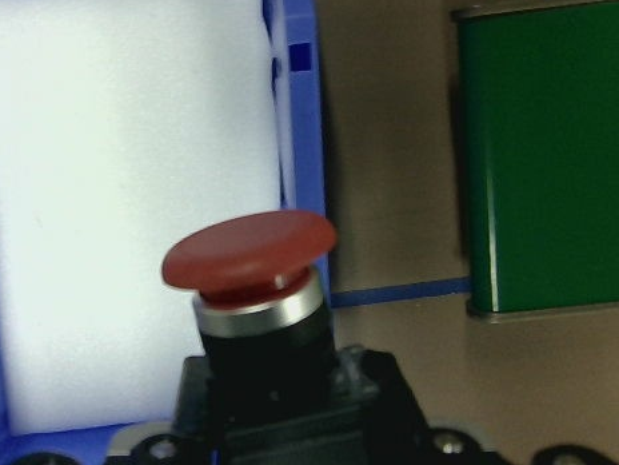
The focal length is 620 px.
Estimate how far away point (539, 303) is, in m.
0.319
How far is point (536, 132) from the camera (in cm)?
30.8
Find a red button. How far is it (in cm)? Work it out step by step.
Position in the image: (252, 258)
Edges: (168, 283), (335, 234)
Size in the image = √((335 - 168)² + (283 - 234)²) = 174 px
Real size ≈ 3.7 cm
Distance from the camera = focal length · real size / size in the image = 620 · 3.7 / 174 = 13.2 cm
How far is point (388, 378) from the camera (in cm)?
13.3
